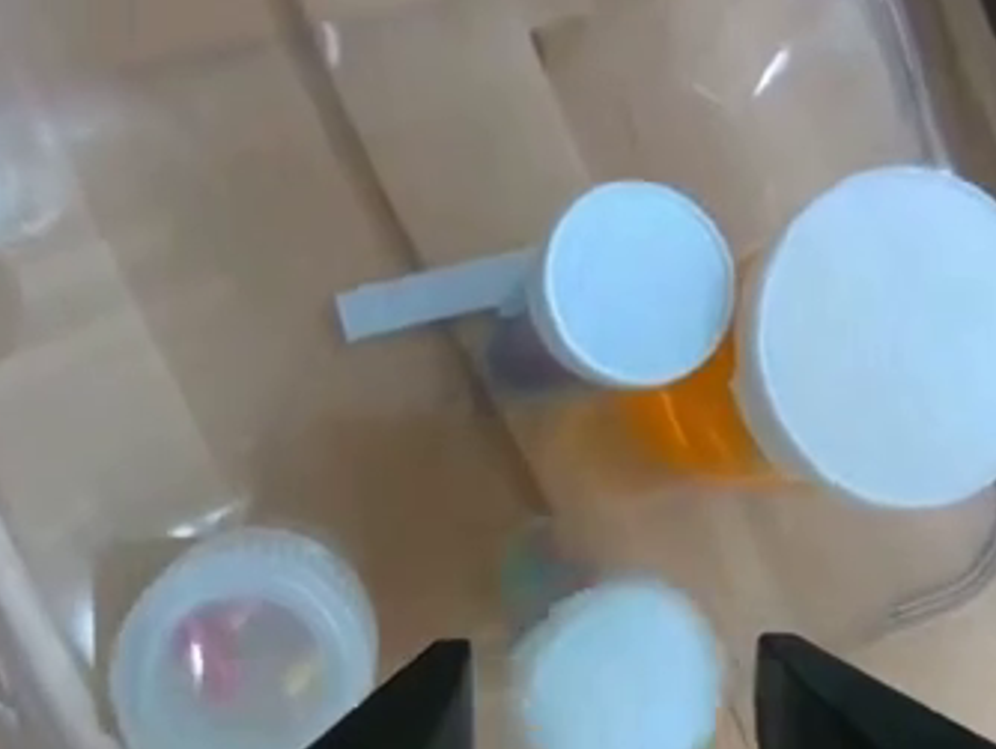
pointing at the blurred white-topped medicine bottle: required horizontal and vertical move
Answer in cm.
Just 0.1 centimetres left and 0.4 centimetres down.
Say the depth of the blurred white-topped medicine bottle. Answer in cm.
Close to 11.6 centimetres.
